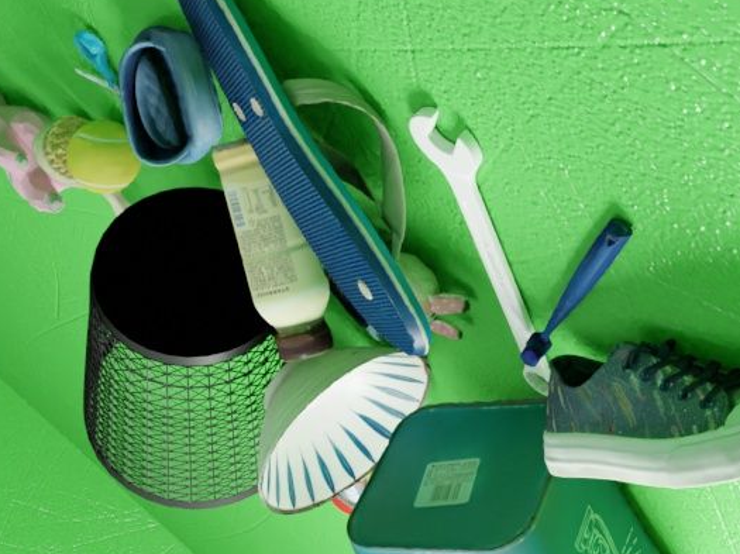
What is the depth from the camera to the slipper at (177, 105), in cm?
91.2
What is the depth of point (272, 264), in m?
0.899
